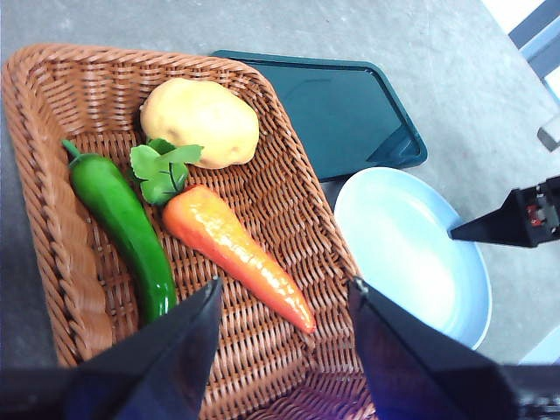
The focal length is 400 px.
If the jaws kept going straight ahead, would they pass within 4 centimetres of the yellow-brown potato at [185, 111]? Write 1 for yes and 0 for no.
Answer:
0
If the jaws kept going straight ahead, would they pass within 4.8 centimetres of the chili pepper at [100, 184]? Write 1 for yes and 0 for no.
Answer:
0
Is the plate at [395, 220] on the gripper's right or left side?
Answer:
It's right for the plate at [395, 220].
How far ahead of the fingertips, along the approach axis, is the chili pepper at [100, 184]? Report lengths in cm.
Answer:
Around 12.9 centimetres forward.
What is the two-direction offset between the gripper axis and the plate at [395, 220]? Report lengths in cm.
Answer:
Move the gripper 12.0 centimetres right and 9.2 centimetres down.
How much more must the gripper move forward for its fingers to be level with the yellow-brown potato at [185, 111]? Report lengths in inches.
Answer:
6.7 inches more.
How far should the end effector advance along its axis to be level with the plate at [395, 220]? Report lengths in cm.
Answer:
Something like 29.1 centimetres.
